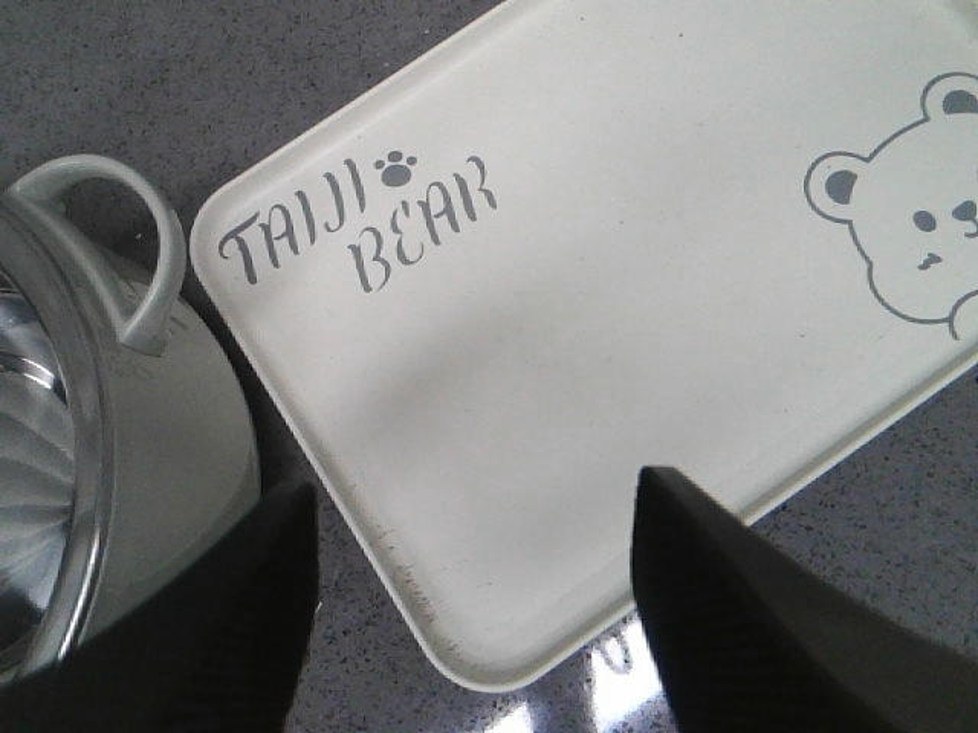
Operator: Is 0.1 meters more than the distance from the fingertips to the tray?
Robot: no
